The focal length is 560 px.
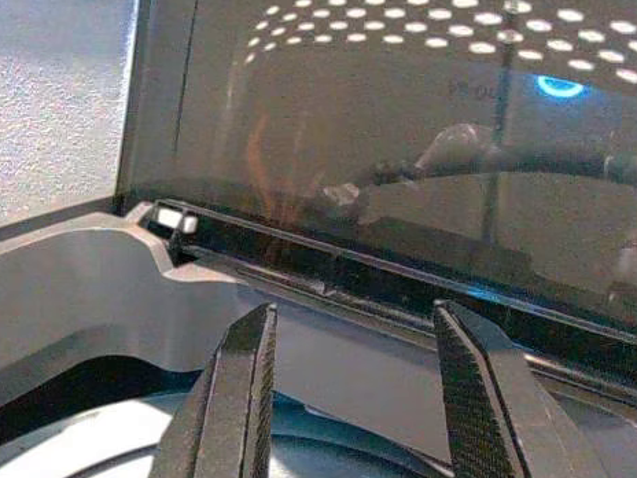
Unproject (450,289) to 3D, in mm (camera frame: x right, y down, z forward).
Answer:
(70, 26, 293)

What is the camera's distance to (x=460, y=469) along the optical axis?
0.094 meters

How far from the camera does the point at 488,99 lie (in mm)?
289

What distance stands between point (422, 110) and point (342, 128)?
0.047m

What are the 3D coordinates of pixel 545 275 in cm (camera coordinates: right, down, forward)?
(11.8, 1.9, 29.2)

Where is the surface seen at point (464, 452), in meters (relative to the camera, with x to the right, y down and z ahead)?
(0.024, 0.036, 0.093)

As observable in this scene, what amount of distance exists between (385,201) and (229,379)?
9.72 inches

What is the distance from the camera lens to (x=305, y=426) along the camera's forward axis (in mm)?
366

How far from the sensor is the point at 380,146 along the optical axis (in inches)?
12.40

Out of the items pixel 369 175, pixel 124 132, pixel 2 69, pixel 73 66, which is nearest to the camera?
pixel 369 175

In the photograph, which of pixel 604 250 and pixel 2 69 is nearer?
pixel 604 250

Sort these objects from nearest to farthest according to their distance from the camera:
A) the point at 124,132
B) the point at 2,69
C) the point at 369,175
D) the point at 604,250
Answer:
the point at 604,250 < the point at 369,175 < the point at 124,132 < the point at 2,69

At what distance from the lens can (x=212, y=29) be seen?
33.7 cm

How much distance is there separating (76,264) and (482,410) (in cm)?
29.6

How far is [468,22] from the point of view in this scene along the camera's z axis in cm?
28.4

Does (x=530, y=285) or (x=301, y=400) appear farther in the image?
(x=301, y=400)

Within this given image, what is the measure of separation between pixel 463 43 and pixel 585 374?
0.574 ft

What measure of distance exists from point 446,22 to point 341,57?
60mm

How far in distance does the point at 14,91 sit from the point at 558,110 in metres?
0.405

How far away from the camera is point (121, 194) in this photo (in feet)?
1.215

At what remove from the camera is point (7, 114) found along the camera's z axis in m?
0.440

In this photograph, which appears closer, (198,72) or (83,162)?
(198,72)

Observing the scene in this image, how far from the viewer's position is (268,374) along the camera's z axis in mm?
91
